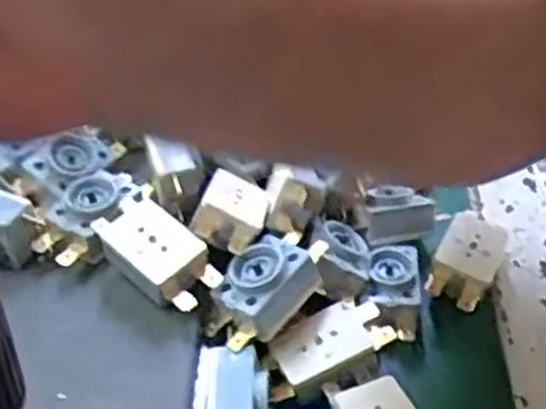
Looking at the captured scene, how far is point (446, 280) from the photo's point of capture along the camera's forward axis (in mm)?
350

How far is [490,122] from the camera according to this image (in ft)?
0.844

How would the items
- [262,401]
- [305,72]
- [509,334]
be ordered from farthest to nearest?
[509,334] → [262,401] → [305,72]

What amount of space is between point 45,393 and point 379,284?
0.147 metres

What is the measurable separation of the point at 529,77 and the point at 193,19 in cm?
14.6

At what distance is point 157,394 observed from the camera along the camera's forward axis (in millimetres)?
290

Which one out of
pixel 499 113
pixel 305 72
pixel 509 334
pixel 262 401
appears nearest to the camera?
pixel 305 72

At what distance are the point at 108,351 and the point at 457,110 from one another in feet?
0.530

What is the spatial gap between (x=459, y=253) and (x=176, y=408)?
14.8cm

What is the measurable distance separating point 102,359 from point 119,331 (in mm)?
13

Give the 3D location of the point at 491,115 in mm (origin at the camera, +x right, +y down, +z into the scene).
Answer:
(72, -29, 255)

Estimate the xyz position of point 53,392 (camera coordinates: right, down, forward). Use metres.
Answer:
(-0.081, 0.069, 0.289)

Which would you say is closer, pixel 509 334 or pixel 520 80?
pixel 520 80

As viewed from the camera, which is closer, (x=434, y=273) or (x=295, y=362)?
(x=295, y=362)

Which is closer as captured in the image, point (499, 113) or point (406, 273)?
point (499, 113)

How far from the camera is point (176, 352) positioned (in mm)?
303

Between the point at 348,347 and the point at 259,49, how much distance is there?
0.564ft

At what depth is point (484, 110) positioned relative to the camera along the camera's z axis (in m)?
0.251

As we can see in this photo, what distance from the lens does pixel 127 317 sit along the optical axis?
0.314 meters

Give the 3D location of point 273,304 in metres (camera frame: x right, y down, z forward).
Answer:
(0.000, 0.039, 0.307)

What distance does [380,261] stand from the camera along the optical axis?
1.159ft

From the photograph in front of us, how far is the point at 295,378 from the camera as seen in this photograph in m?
0.312

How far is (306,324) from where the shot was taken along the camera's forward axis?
1.064 ft
